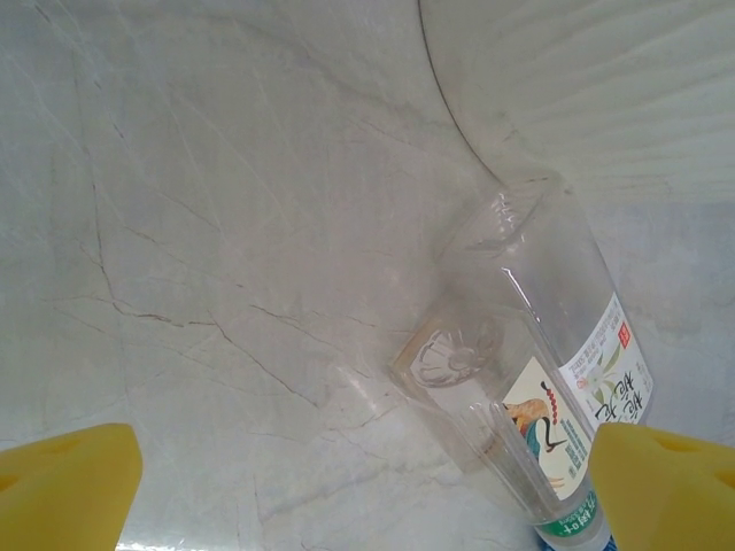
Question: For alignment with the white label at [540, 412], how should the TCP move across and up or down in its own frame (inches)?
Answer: right by 3.0 inches, down by 2.5 inches

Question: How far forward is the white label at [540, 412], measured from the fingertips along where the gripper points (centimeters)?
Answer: 7.9 centimeters

